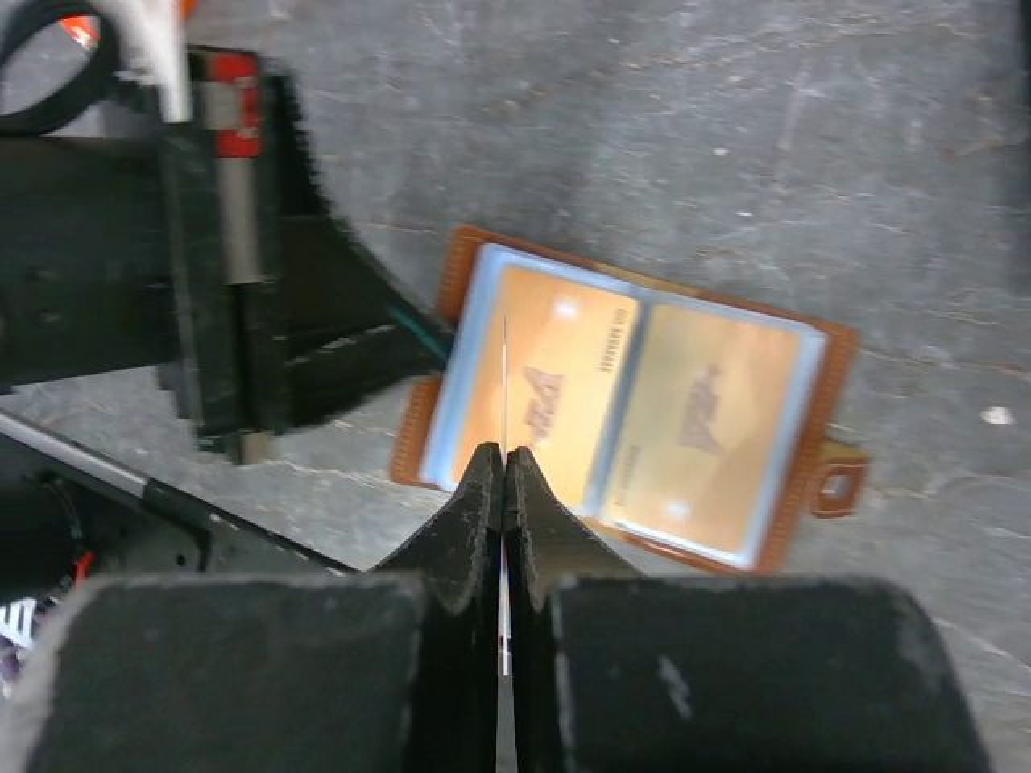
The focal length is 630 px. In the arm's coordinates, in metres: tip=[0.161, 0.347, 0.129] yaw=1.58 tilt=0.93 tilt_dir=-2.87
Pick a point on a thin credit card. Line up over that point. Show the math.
Thin credit card: pixel (508, 379)
Where the gripper would land: (591, 432)
Offset right in the image ≈ -0.032 m
Offset up in the image ≈ 0.021 m
Image right, in the arm's axes = (cos(yaw), sin(yaw)) = (cos(1.58), sin(1.58)) = (-0.009, 1.000)
Image up, in the arm's axes = (-sin(yaw), cos(yaw)) = (-1.000, -0.009)
Move = offset right × image right + offset up × image up = -0.032 × (-0.009, 1.000) + 0.021 × (-1.000, -0.009) = (-0.021, -0.032) m
Goal = tip + move = (0.161, 0.347) + (-0.021, -0.032) = (0.140, 0.315) m
Length of the move = √((-0.021)² + (-0.032)²) = 0.038 m
Lined up before moving (within 0.02 m)? 0.038 ≥ 0.02, so no
